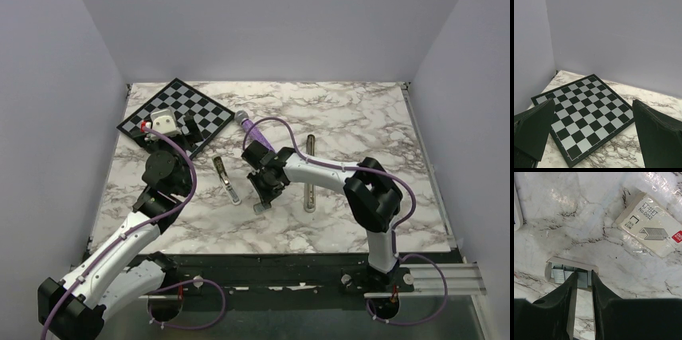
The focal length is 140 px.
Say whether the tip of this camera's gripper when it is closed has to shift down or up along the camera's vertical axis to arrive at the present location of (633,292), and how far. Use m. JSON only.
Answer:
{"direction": "down", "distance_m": 0.026}

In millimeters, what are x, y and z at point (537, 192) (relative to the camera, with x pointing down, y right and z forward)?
(-55, -53, 116)

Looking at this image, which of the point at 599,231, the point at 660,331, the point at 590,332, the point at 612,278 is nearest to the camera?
the point at 660,331

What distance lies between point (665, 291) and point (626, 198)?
0.406 ft

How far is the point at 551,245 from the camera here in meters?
0.14

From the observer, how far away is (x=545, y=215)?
0.416ft

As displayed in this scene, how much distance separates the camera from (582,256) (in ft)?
0.49

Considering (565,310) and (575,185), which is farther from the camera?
(575,185)

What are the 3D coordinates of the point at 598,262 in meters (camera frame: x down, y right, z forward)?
(0.008, 0.000, 0.154)

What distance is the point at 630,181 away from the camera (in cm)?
10.8

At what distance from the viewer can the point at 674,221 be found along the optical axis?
10.8cm

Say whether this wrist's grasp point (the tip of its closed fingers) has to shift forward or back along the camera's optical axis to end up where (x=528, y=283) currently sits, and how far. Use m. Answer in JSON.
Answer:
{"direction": "forward", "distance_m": 0.033}

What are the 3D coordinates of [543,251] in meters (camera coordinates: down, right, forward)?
(-0.004, -0.061, 0.151)

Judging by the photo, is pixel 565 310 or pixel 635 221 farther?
pixel 635 221

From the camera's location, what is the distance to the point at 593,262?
6.07 inches

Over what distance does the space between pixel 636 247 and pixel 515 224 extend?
11.9 cm

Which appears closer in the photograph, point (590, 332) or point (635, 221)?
point (635, 221)

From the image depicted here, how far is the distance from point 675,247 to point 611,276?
0.240 feet

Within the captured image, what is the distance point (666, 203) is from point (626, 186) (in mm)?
36

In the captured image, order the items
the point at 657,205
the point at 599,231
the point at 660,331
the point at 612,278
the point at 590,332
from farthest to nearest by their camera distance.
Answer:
the point at 590,332, the point at 612,278, the point at 599,231, the point at 657,205, the point at 660,331

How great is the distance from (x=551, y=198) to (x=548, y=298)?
0.285ft

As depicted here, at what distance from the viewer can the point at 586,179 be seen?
0.357ft

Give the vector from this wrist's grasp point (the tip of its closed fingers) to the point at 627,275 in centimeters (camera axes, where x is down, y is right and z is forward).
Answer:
(0.2, 4.9, 1.4)

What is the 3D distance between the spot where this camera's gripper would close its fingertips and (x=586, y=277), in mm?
6

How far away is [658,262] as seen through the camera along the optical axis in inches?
5.89

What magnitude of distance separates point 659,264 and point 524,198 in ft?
0.49

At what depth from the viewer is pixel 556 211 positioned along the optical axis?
0.12 metres
